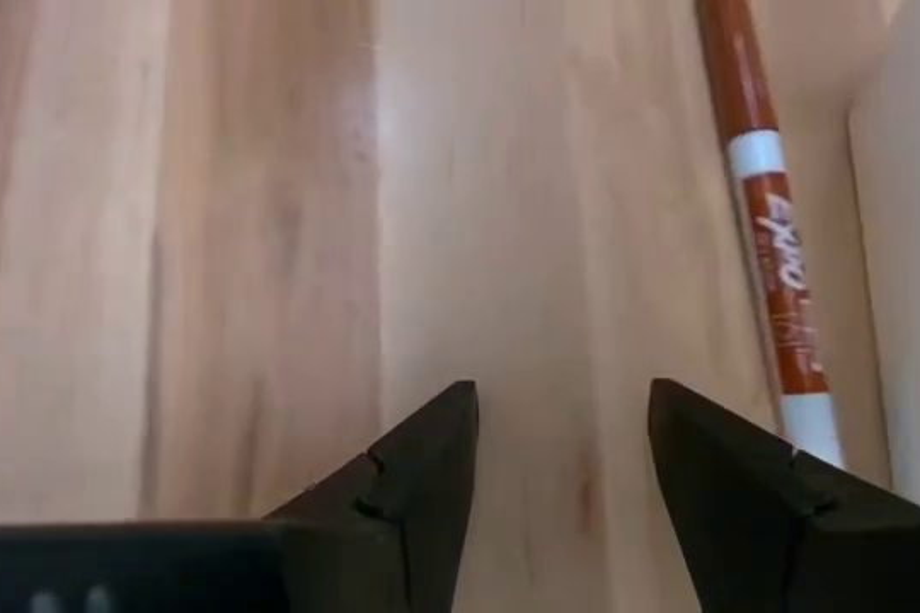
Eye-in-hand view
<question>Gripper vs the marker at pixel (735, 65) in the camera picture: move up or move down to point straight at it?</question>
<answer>up</answer>
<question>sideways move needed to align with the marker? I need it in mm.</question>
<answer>39 millimeters right</answer>
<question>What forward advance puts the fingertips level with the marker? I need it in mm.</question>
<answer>40 millimeters</answer>
